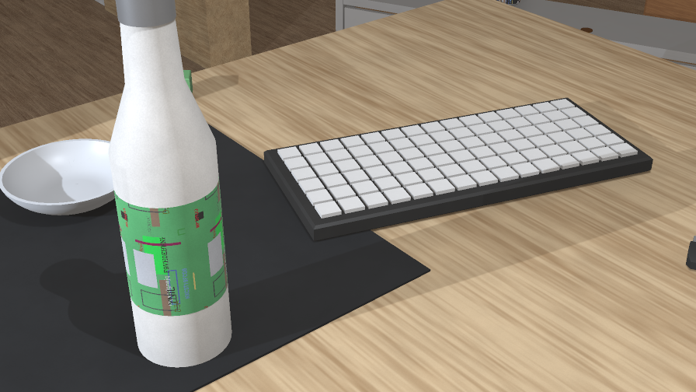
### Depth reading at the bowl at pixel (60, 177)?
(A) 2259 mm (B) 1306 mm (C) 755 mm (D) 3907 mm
(C)

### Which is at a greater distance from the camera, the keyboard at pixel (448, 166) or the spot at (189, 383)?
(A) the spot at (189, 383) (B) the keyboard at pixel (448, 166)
(B)

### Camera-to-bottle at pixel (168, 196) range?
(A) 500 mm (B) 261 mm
(A)

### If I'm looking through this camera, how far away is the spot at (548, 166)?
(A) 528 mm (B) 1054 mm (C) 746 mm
(C)

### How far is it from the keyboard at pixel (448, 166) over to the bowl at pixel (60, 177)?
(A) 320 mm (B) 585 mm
(A)

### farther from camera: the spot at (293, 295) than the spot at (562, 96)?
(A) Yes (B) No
(B)

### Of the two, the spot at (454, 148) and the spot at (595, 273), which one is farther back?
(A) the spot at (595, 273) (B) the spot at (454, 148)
(B)

